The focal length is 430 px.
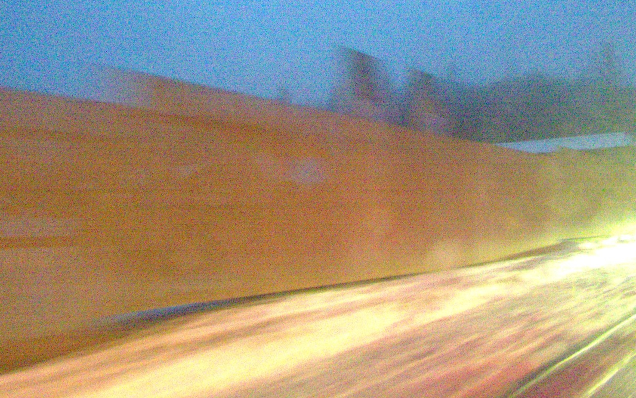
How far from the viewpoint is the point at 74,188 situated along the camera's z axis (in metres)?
3.42

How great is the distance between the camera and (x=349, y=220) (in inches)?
207

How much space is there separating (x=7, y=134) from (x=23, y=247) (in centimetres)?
80

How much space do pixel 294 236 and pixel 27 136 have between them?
257 cm

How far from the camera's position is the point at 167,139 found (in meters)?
3.88

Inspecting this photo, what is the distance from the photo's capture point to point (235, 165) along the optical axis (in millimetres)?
4288

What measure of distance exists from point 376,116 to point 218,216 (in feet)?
10.7

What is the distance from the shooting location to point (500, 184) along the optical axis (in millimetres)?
7540

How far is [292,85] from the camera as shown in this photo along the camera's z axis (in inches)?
182

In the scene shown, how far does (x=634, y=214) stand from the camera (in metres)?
12.5

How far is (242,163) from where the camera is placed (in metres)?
4.32

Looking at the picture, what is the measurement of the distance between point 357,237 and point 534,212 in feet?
15.9

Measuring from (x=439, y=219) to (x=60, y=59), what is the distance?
5.11 meters

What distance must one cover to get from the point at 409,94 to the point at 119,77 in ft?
12.7

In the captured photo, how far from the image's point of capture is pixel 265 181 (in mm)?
4508

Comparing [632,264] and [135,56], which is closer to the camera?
[135,56]

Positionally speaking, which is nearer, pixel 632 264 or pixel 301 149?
pixel 301 149

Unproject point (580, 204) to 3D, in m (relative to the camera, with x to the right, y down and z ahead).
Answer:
(6.17, 0.13, 9.90)

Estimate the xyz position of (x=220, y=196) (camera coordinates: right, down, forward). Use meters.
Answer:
(-0.94, -0.03, 4.14)

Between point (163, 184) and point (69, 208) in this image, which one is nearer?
point (69, 208)

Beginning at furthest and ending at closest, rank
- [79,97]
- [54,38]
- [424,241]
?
1. [424,241]
2. [79,97]
3. [54,38]

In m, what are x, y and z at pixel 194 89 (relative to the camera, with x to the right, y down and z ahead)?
(-1.16, -0.99, 4.00)

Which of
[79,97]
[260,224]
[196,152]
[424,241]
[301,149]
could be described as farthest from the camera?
[424,241]
